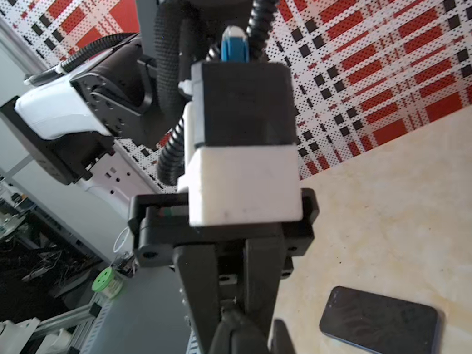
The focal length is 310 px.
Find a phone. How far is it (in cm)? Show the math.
Pixel: (392, 327)
Endpoints: (373, 352), (392, 298)
Apparent size = sqrt((392 - 373)^2 + (352 - 298)^2) = 57 px
Physical size ≈ 6.9 cm
Depth = focal length * physical size / apparent size = 310 * 6.9 / 57 = 37.5 cm
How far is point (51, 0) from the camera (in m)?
0.633
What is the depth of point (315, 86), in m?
0.667
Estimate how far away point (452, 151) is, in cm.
53.3
